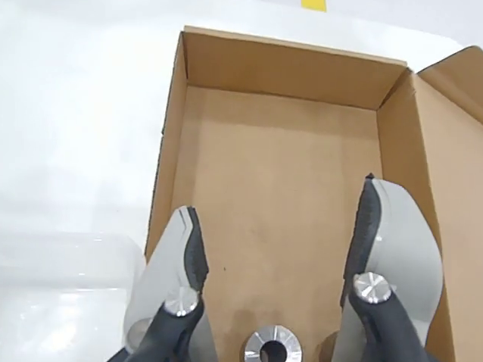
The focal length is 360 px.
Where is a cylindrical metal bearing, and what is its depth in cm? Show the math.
Location: (273, 352)
Opposite edges: (244, 356), (301, 356)
Span in pixels = 301 - 244 = 57 px
Actual span ≈ 4.2 cm
Depth = focal length · actual span / span in pixels = 360 · 4.2 / 57 = 26.5 cm
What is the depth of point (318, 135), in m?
0.37
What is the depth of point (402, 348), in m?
0.07
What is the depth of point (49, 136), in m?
0.32
